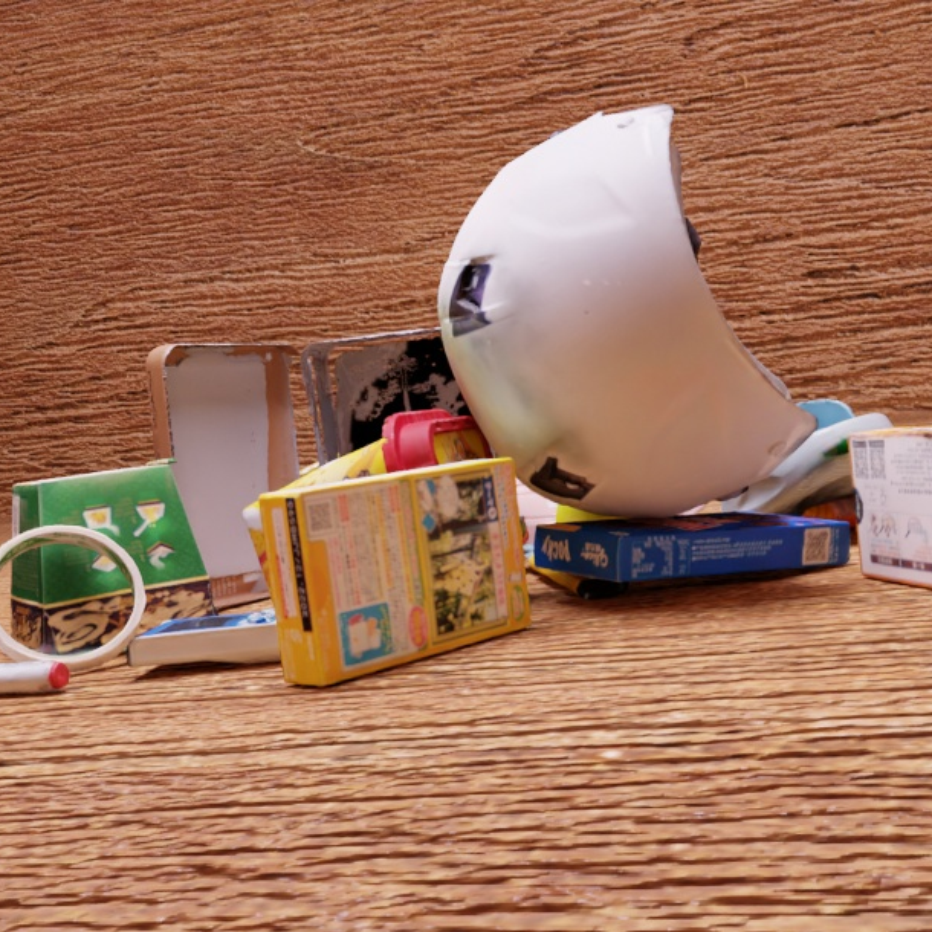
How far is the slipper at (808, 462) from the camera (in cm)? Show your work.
Edges: (721, 509), (889, 420)
Physical span across the line of sight ≈ 13.1 cm
Apparent span = √((889 - 721)² + (509 - 420)²) = 190 px
Focal length ≈ 1400 px
Depth = focal length · physical span / apparent span = 1400 · 13.1 / 190 = 96.5 cm
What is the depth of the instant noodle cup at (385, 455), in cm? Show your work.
Edges: (260, 563), (472, 418)
Physical span across the line of sight ≈ 14.5 cm
Apparent span = √((472 - 260)² + (563 - 418)²) = 257 px
Depth = focal length · physical span / apparent span = 1400 · 14.5 / 257 = 79.0 cm
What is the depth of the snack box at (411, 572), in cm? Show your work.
Edges: (273, 593), (522, 552)
Physical span across the line of sight ≈ 11.9 cm
Apparent span = √((522 - 273)² + (593 - 552)²) = 252 px
Depth = focal length · physical span / apparent span = 1400 · 11.9 / 252 = 66.1 cm
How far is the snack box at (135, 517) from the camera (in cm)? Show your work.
Edges: (10, 592), (212, 592)
Physical span across the line of sight ≈ 12.2 cm
Apparent span = 212 - 10 = 202 px
Depth = focal length · physical span / apparent span = 1400 · 12.2 / 202 = 84.6 cm
